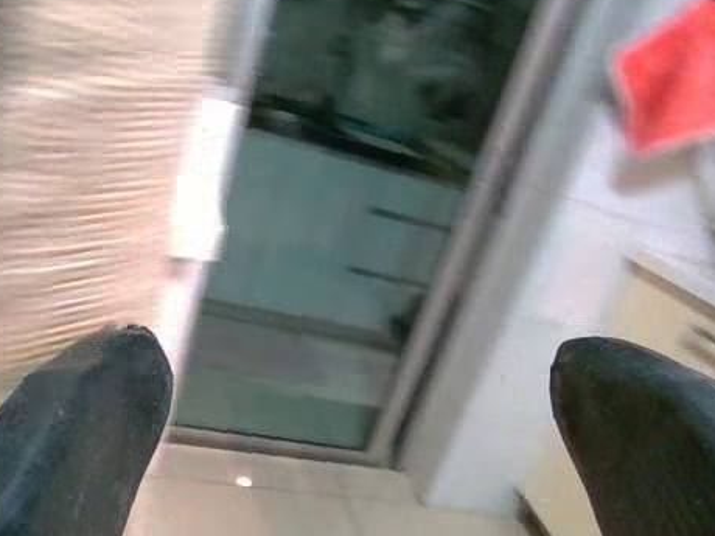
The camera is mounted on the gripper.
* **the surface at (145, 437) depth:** 8.3 centimeters
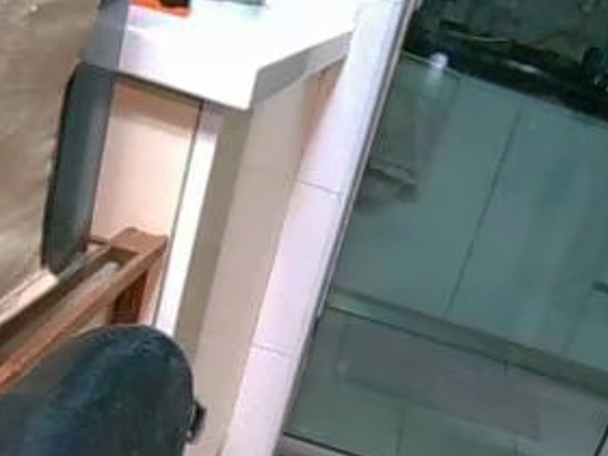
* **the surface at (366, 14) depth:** 109.7 centimeters
